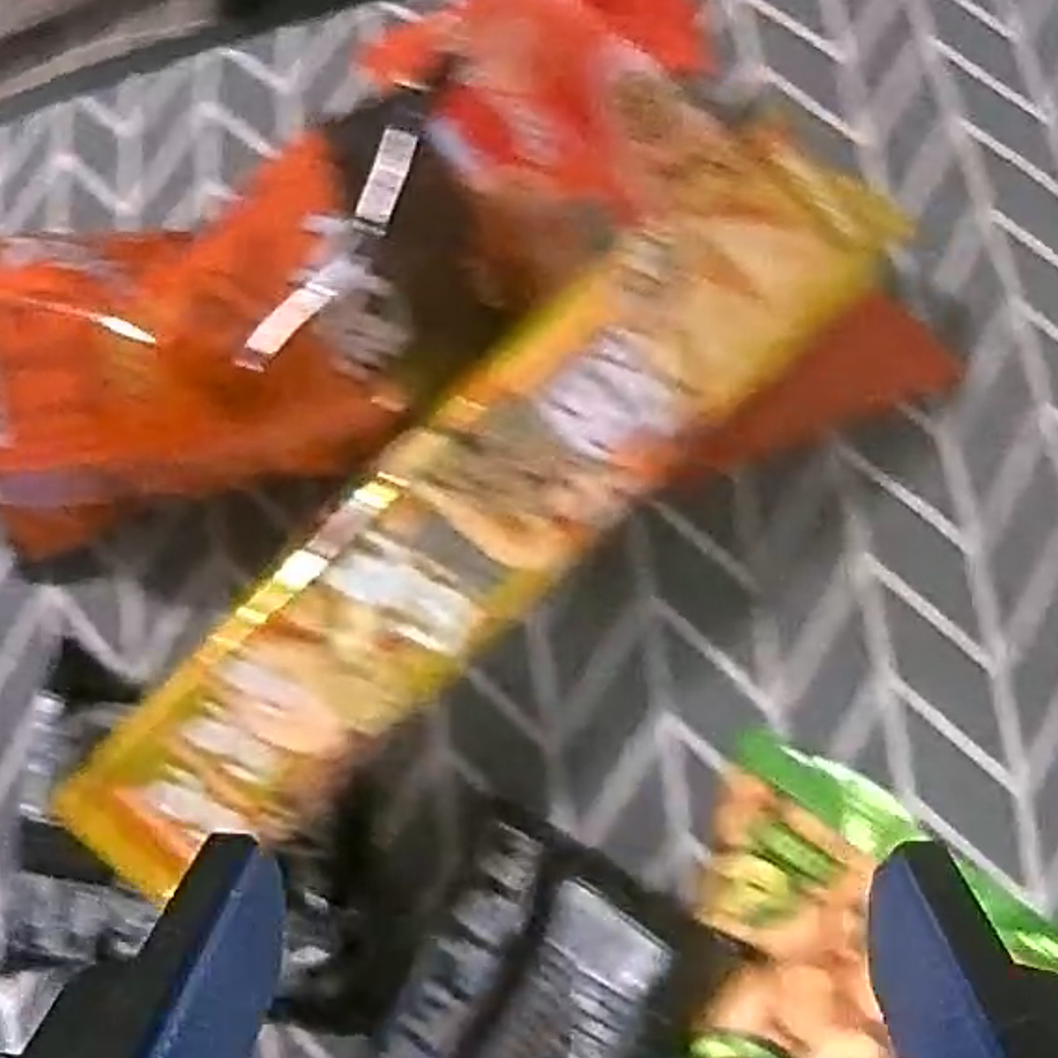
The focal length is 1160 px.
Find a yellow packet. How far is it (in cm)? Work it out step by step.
Pixel: (582, 414)
Edges: (404, 437), (548, 586)
Size in the image = sqrt((548 - 404)^2 + (586 - 437)^2) = 207 px
Physical size: about 4.1 cm
Depth = focal length * physical size / size in the image = 1160 * 4.1 / 207 = 23.0 cm
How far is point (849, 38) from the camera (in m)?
0.29
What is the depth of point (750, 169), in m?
0.23
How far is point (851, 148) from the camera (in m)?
0.29
